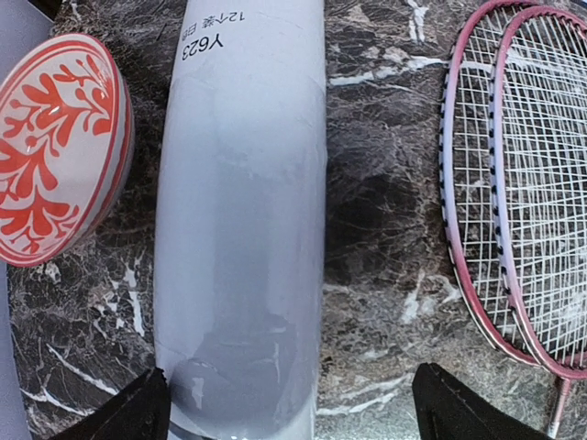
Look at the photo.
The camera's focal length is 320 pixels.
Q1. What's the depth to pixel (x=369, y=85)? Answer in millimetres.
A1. approximately 154 millimetres

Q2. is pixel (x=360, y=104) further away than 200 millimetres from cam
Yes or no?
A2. no

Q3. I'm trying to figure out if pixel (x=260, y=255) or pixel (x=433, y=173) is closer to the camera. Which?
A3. pixel (x=260, y=255)

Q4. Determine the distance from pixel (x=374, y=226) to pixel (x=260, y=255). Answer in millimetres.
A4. approximately 79 millimetres

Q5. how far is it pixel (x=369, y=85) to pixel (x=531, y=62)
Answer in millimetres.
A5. approximately 120 millimetres

